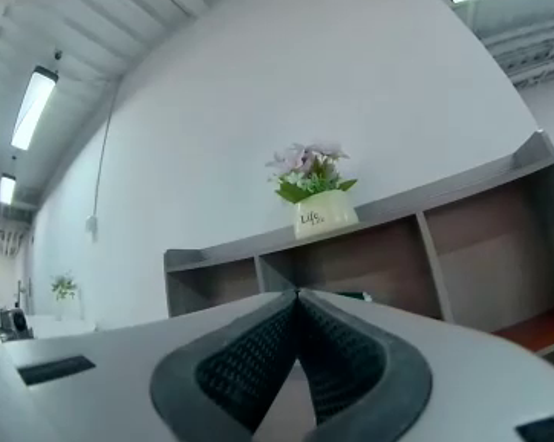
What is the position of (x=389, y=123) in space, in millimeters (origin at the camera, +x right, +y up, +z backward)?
(266, 227, -475)

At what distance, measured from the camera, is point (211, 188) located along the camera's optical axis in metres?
0.746

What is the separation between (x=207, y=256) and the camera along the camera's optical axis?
28.01 inches

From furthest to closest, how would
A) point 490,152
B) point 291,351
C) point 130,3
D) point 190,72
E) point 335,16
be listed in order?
point 130,3, point 190,72, point 335,16, point 490,152, point 291,351

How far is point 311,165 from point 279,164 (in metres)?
0.067

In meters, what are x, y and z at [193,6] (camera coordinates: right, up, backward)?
(-0.547, 1.244, -1.004)

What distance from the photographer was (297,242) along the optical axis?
431 millimetres

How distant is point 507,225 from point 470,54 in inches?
17.27

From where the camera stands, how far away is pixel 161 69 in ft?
3.755

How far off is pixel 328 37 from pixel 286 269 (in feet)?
2.336

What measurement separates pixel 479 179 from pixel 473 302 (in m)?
0.249

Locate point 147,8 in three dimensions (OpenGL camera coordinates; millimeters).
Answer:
(-982, 1440, -1129)

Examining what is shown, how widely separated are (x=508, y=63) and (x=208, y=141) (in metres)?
3.690

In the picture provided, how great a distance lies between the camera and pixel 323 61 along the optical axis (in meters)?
0.585

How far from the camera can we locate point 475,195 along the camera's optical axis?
298mm

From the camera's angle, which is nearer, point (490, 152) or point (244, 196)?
point (490, 152)

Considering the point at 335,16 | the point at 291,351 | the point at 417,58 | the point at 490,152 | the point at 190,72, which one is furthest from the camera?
the point at 190,72

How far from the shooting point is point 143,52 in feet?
4.672

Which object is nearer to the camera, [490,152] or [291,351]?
[291,351]

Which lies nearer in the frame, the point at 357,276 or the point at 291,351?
the point at 291,351

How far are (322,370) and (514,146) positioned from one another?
574mm

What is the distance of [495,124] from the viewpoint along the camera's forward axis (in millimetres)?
349

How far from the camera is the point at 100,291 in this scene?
1.127 metres
